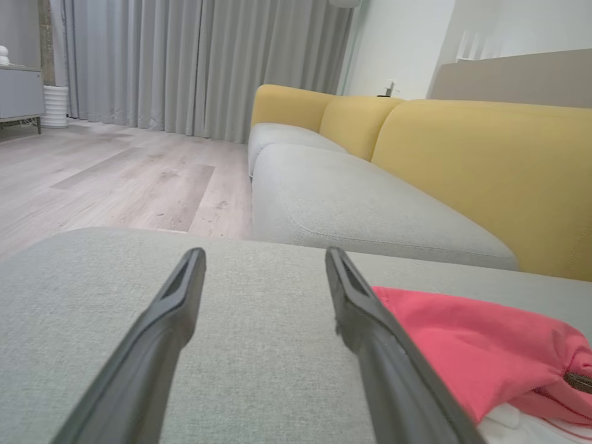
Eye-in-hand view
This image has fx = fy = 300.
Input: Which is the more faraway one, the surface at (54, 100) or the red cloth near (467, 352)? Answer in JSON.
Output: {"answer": "surface at (54, 100)"}
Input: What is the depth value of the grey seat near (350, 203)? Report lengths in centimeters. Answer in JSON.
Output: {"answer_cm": 71.8}
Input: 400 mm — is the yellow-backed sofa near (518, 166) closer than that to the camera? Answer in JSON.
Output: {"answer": false}
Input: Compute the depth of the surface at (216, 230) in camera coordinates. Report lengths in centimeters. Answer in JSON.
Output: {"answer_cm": 125.9}
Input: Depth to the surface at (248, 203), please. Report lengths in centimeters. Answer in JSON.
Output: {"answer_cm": 165.7}
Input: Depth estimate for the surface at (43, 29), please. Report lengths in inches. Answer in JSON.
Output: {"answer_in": 89.0}
